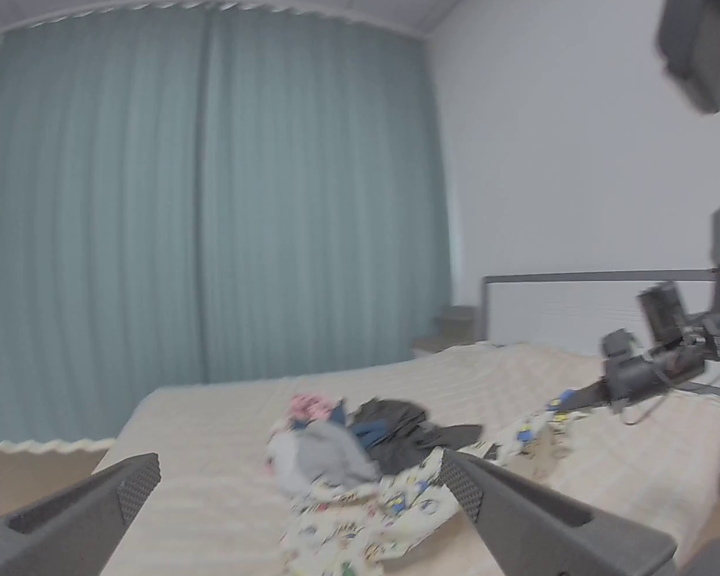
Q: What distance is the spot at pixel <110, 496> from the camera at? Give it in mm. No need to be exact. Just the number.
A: 49
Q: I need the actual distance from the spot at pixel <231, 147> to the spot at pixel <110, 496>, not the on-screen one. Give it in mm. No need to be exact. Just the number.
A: 1860
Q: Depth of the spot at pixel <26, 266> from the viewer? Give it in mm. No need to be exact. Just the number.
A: 1025
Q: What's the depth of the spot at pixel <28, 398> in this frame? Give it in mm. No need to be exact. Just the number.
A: 996
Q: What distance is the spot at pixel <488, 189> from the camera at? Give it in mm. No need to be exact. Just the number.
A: 1902
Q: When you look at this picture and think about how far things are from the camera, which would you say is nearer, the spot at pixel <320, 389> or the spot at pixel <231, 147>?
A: spot at pixel <320, 389>
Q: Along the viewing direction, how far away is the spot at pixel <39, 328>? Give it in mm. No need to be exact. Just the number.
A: 1063
